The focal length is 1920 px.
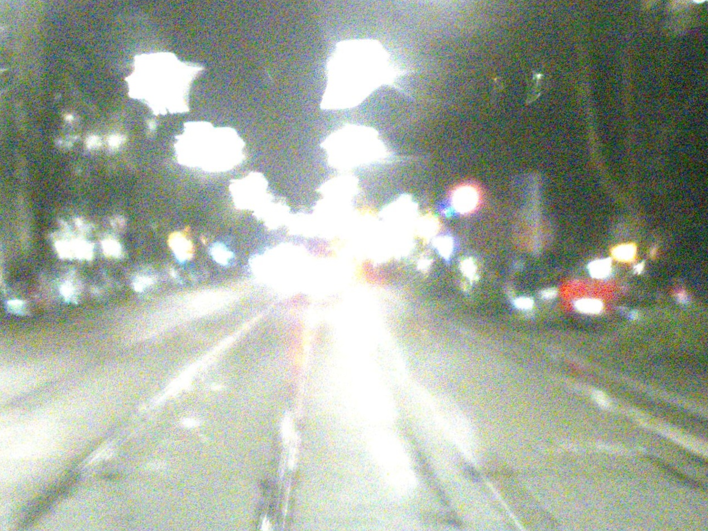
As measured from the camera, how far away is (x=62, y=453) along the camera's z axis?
14.9 metres

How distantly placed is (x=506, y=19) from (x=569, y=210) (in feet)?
21.7

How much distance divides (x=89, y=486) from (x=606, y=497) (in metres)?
3.44

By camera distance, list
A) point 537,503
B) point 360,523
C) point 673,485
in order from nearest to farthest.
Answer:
1. point 360,523
2. point 537,503
3. point 673,485

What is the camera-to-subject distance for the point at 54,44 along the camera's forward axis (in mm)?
53031

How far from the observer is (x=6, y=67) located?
5233 centimetres

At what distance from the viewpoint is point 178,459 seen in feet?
47.5

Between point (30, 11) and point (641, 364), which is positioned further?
point (30, 11)

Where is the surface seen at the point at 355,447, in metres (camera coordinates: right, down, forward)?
(0.01, 1.48, 15.67)

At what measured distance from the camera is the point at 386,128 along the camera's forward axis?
182ft

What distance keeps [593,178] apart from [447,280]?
5128mm

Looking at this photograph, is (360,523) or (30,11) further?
(30,11)

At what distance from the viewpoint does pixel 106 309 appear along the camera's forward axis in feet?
228

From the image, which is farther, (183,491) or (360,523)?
(183,491)

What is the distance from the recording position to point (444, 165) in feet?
182

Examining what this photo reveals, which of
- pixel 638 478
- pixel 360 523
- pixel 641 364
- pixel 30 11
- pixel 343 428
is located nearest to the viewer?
pixel 360 523

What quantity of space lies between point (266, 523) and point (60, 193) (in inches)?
2221

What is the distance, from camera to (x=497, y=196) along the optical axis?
181ft

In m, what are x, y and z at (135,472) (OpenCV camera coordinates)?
(-1.54, 1.45, 13.47)

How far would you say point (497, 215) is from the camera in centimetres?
5536

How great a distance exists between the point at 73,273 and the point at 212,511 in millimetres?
59025

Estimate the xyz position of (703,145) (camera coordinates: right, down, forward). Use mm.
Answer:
(8714, -2978, 48057)

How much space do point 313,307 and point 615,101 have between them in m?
27.3
